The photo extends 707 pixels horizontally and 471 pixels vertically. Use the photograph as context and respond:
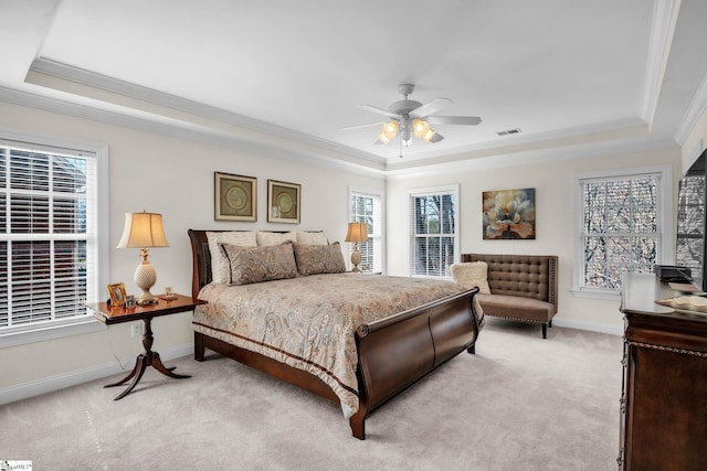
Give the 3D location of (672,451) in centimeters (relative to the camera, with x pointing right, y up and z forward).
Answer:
(121, -82, 139)

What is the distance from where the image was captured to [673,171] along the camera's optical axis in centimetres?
427

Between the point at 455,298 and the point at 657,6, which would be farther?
the point at 455,298

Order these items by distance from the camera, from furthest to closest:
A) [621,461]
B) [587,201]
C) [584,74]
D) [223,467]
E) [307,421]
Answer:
[587,201] > [584,74] > [307,421] > [223,467] > [621,461]

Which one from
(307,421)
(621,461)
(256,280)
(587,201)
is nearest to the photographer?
(621,461)

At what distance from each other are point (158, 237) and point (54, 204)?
3.04 ft

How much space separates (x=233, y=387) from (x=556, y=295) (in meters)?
4.16

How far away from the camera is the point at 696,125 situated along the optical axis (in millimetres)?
3340

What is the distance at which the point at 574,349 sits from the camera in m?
4.00

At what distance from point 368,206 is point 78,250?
14.1 ft

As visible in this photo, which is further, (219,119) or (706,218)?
(219,119)

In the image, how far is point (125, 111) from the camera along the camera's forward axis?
330 centimetres

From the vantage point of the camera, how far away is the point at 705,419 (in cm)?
135

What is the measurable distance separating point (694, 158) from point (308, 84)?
3565 millimetres

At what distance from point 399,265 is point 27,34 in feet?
18.3

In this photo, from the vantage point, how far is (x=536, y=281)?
4973mm

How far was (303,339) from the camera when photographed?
2566 mm

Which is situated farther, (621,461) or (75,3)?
(75,3)

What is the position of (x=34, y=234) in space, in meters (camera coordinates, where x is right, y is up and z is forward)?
(-2.59, 0.01, 2.97)

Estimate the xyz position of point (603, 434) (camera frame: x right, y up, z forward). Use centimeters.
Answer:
(157, -125, 230)

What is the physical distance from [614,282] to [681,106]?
7.83 ft

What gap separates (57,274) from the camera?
3100mm

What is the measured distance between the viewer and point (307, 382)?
2586 millimetres
